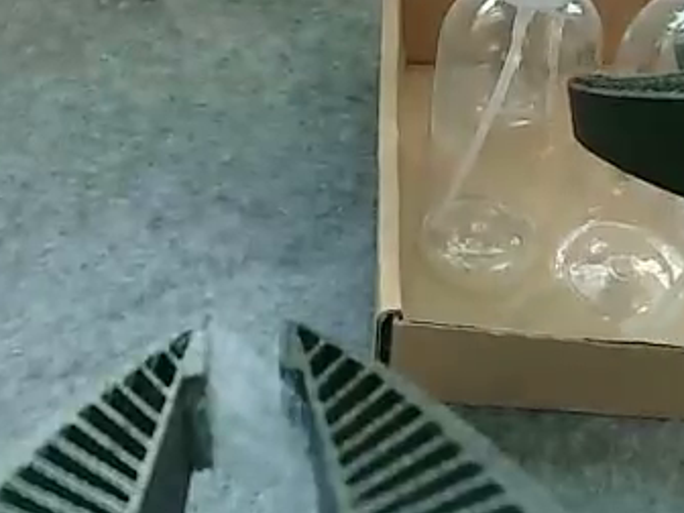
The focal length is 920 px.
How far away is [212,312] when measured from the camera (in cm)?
28.0

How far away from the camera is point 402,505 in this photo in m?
0.095

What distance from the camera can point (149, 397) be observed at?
0.119m

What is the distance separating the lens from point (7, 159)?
1.045 ft

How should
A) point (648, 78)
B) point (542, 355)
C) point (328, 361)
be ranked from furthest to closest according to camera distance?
point (542, 355) > point (648, 78) > point (328, 361)

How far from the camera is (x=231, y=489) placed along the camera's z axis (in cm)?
24.6

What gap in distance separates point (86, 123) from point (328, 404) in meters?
0.247

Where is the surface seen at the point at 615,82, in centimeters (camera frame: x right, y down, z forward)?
(5.7, -3.7, 19.8)

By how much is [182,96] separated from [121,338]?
0.108 m

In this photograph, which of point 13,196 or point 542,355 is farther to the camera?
point 13,196

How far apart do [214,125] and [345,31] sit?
0.237ft

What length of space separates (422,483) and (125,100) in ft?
0.883

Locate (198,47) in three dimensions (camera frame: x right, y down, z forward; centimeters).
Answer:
(-5.7, -8.3, 35.8)

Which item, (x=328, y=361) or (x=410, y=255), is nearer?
(x=328, y=361)

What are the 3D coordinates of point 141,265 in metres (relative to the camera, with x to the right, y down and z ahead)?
(-0.064, 0.003, 0.290)

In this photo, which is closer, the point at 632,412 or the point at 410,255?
the point at 632,412

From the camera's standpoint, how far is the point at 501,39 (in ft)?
0.740

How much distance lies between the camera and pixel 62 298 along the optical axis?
282mm

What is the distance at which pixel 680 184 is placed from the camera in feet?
0.604

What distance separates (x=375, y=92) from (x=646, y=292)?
0.401 ft

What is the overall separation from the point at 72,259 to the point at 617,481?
173 millimetres

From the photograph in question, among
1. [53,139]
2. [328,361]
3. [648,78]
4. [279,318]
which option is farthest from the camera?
[53,139]

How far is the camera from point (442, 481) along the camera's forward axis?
0.098 meters
